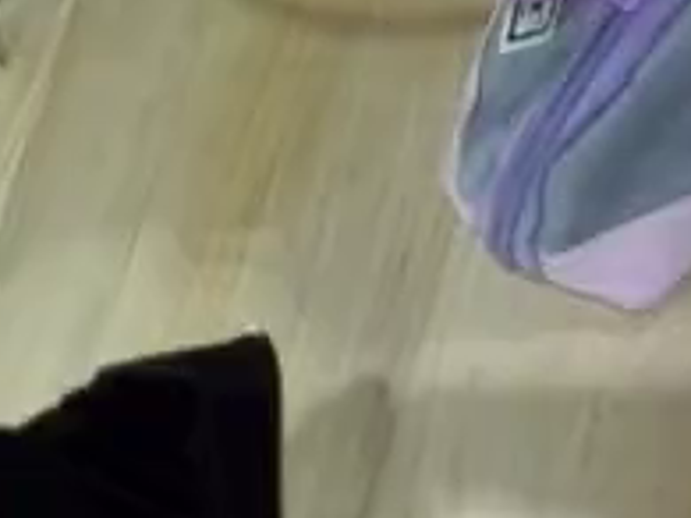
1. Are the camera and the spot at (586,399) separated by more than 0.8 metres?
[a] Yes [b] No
[b] No
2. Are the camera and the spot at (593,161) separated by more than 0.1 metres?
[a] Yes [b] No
[a] Yes
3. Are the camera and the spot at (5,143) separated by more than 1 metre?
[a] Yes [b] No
[b] No
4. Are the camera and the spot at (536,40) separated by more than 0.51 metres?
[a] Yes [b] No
[b] No
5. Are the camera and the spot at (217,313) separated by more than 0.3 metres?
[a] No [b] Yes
[b] Yes
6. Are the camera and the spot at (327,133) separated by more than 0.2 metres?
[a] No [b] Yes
[b] Yes
